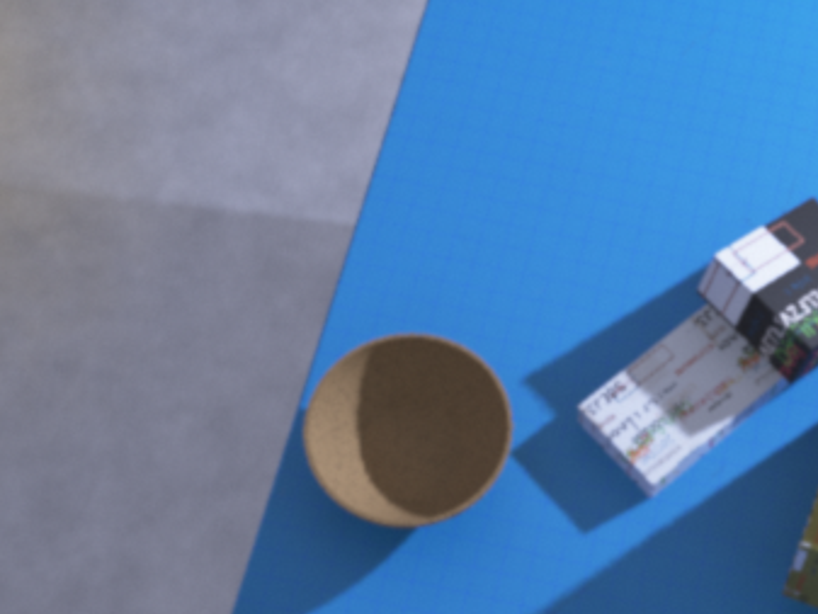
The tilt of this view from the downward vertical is 27 degrees.
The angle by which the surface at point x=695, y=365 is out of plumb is 90 degrees.
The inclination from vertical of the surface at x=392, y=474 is 90 degrees.
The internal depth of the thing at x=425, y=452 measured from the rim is 3.5 centimeters.
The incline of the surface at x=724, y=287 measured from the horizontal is 71 degrees.
